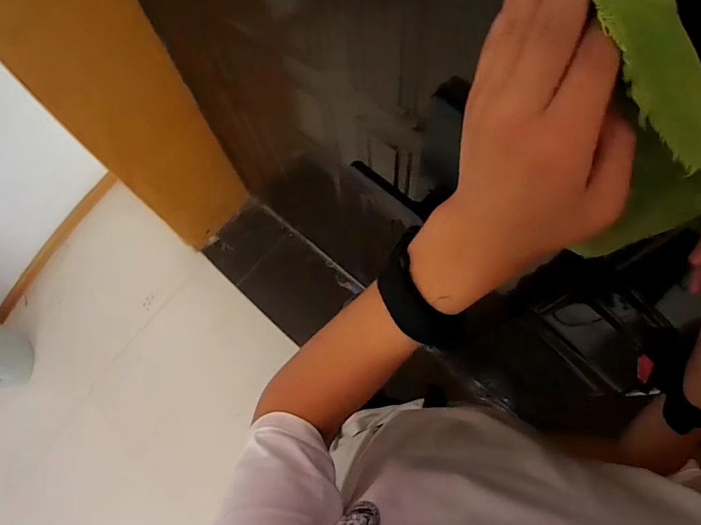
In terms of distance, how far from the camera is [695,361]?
0.236 m

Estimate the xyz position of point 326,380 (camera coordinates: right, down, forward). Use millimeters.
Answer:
(-17, 83, 297)

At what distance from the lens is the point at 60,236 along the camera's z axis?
1.946 m

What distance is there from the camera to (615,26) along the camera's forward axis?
4.82 inches

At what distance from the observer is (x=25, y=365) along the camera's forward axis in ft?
5.356

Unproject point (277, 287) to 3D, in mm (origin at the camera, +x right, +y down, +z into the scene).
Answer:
(-291, 98, 1708)

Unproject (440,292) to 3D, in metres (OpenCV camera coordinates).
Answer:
(0.050, 0.017, 0.238)

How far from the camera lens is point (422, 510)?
245 millimetres

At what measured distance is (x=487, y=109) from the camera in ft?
0.593

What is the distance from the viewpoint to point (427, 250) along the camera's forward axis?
24.4 centimetres

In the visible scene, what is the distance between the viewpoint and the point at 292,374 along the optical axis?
325 mm

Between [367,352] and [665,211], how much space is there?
21.7 centimetres

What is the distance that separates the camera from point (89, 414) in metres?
1.714
